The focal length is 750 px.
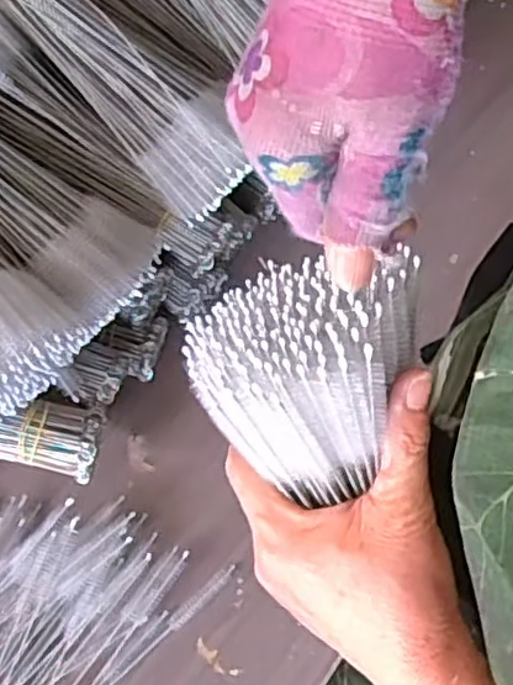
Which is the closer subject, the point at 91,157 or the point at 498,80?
the point at 91,157

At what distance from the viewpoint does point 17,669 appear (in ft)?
1.55

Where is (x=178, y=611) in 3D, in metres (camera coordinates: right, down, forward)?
(-0.052, 0.176, 0.496)

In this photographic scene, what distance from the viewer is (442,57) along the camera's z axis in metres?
0.22

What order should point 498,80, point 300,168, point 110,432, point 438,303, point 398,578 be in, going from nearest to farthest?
point 300,168 → point 398,578 → point 110,432 → point 438,303 → point 498,80

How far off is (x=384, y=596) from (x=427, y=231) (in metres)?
0.38

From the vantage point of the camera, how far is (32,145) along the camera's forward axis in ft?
1.58

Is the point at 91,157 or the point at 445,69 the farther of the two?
the point at 91,157

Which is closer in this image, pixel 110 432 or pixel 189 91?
pixel 189 91

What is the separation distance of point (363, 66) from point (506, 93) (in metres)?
0.49

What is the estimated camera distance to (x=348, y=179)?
24.2 centimetres

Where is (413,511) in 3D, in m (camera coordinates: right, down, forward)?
(0.061, 0.066, 0.295)

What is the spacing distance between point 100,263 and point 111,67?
0.14 metres

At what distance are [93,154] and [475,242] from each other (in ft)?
1.01

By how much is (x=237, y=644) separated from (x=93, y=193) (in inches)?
12.25

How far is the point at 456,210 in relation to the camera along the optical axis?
613 mm

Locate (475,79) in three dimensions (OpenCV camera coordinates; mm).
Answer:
(190, -228, 652)

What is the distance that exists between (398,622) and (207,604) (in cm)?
24.0

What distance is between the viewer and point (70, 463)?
0.47m

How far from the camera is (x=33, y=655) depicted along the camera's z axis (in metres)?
0.47

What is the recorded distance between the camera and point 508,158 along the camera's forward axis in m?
0.63

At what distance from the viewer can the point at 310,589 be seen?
0.30 m

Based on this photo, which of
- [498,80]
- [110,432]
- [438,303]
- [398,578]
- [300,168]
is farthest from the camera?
[498,80]
